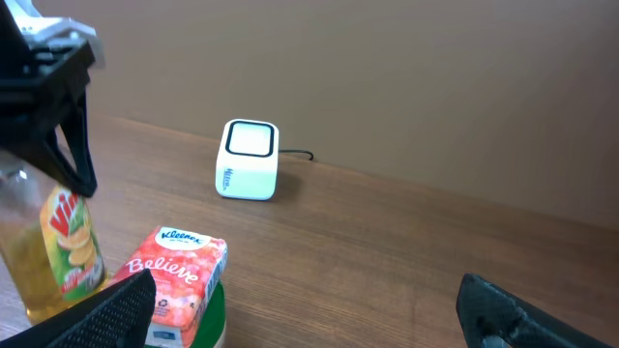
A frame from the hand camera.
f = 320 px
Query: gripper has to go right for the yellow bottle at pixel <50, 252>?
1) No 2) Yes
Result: 1) No
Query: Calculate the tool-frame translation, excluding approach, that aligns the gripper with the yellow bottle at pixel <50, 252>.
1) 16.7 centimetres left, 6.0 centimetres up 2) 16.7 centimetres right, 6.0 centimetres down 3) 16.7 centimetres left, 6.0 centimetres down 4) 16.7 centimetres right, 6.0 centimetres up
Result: 3) 16.7 centimetres left, 6.0 centimetres down
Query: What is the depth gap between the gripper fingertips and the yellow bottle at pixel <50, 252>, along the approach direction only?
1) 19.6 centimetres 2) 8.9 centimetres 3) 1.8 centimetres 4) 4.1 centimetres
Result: 2) 8.9 centimetres
